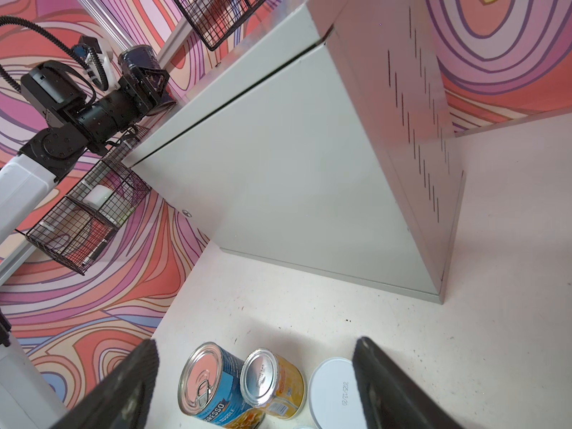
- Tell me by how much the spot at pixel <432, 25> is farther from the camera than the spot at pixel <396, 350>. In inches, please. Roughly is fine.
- 4 inches.
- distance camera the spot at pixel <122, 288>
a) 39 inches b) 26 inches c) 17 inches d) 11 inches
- b) 26 inches
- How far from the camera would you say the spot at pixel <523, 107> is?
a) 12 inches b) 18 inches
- b) 18 inches
